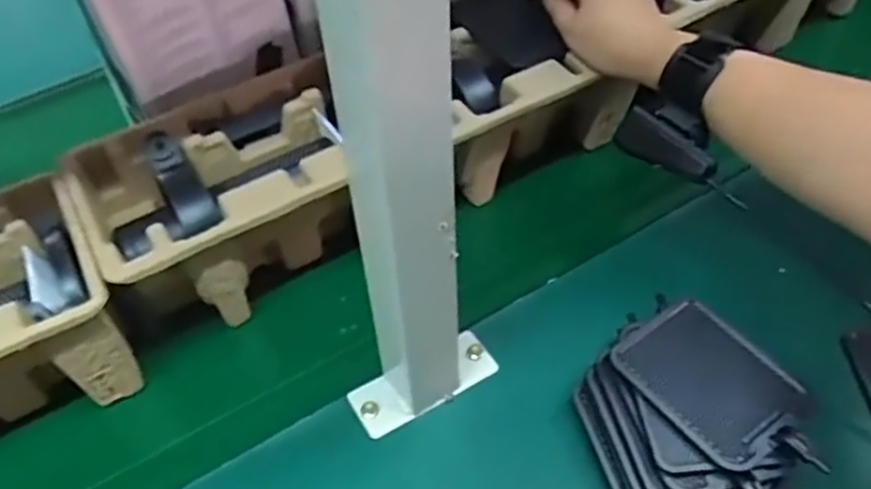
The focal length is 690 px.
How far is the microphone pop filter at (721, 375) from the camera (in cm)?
41.0
